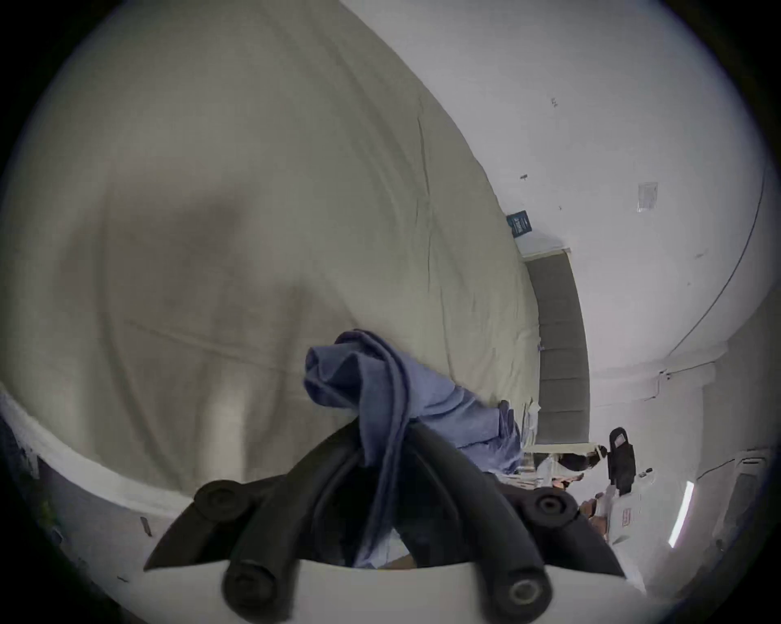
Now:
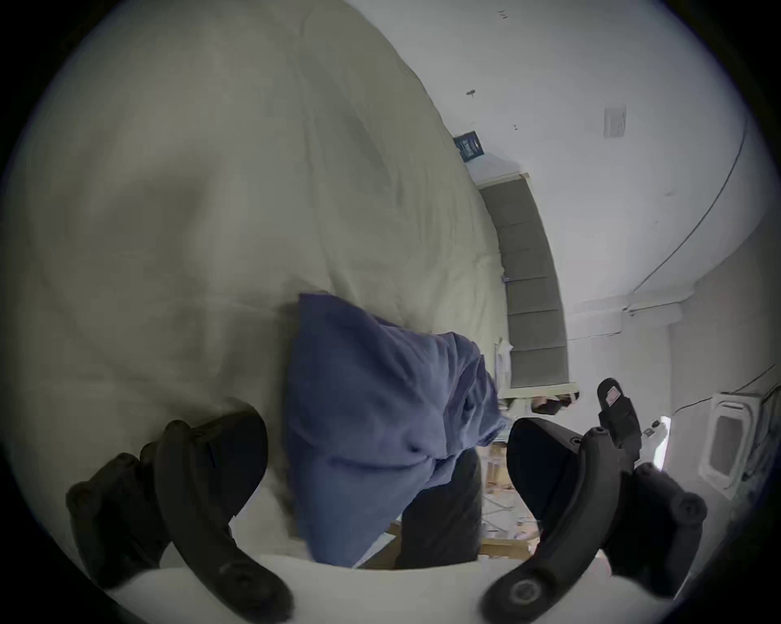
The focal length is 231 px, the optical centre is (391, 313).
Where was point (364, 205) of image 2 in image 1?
[460, 327]
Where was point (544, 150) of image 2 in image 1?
[584, 226]
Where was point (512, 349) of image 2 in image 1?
[541, 409]
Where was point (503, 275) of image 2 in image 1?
[539, 344]
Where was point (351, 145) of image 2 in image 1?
[455, 290]
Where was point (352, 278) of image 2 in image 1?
[454, 368]
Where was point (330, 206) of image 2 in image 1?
[449, 333]
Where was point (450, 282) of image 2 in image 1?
[496, 360]
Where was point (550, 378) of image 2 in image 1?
[571, 437]
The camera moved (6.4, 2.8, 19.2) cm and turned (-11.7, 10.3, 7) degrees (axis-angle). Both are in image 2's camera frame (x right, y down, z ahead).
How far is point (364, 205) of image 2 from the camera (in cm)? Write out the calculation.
Match in image 1: (460, 327)
Lens distortion: too large to triangulate
Depth by eye ≈ 17.7 cm
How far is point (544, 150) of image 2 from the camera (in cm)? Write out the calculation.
Match in image 1: (584, 226)
Lens distortion: too large to triangulate
Depth by eye ≈ 88.3 cm
